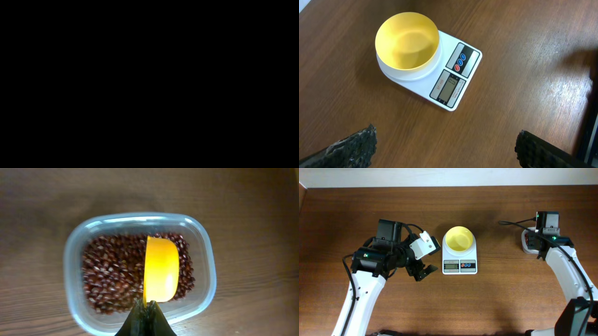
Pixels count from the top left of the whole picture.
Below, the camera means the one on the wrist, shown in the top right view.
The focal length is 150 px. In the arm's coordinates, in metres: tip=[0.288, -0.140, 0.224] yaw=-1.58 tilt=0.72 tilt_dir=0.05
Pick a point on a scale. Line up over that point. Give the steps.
Scale: pixel (455, 76)
Going straight down, the gripper lands at: (454, 128)
Error right in the picture: about 0.004 m
Error up in the picture: about 0.109 m
Picture right, in the arm's axes = (cos(yaw), sin(yaw)) = (cos(-1.58), sin(-1.58)) = (-0.009, -1.000)
Picture up, in the arm's axes = (-sin(yaw), cos(yaw)) = (1.000, -0.009)
Move = error right * picture right + error up * picture up = 0.004 * (-0.009, -1.000) + 0.109 * (1.000, -0.009) = (0.109, -0.005) m
New position = tip + move = (0.288, -0.140) + (0.109, -0.005) = (0.397, -0.145) m
Distance to move = sqrt(0.109^2 + (-0.005)^2) = 0.109 m
Lined up before the move (within 0.02 m)? 0.109 >= 0.02, so no
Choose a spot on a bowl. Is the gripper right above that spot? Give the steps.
Bowl: pixel (407, 40)
Going straight down, the gripper lands at: (454, 128)
Error right in the picture: about -0.100 m
Error up in the picture: about 0.185 m
Picture right, in the arm's axes = (cos(yaw), sin(yaw)) = (cos(-1.58), sin(-1.58)) = (-0.009, -1.000)
Picture up, in the arm's axes = (-sin(yaw), cos(yaw)) = (1.000, -0.009)
Move = error right * picture right + error up * picture up = -0.100 * (-0.009, -1.000) + 0.185 * (1.000, -0.009) = (0.186, 0.098) m
New position = tip + move = (0.288, -0.140) + (0.186, 0.098) = (0.474, -0.042) m
Distance to move = sqrt(0.186^2 + 0.098^2) = 0.210 m
Lined up (within 0.02 m)? 0.210 >= 0.02, so no
